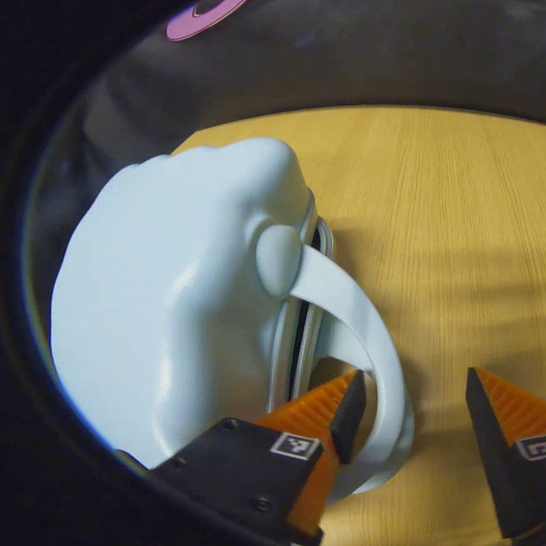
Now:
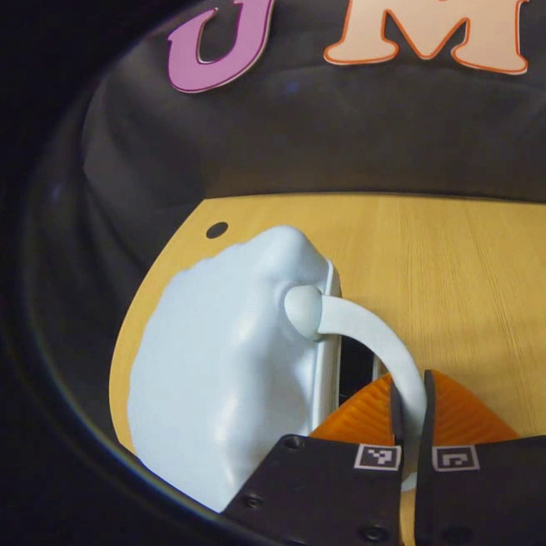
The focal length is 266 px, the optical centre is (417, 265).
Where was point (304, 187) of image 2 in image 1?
[296, 110]
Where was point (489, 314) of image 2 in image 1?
[512, 244]
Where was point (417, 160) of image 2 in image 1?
[425, 72]
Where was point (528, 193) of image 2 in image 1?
out of view
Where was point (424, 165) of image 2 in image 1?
[433, 77]
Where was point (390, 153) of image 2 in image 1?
[393, 65]
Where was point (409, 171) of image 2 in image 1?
[416, 85]
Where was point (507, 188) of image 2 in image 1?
[532, 110]
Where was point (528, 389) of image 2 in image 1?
out of view
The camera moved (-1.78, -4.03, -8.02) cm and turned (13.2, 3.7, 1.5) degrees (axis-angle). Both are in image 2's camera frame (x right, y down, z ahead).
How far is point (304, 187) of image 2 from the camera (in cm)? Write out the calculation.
Match in image 1: (296, 110)
Lens distortion: too large to triangulate
Depth by eye ≈ 50.0 cm
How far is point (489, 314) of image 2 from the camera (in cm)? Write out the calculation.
Match in image 1: (512, 244)
Lens distortion: too large to triangulate
Depth by eye ≈ 33.4 cm
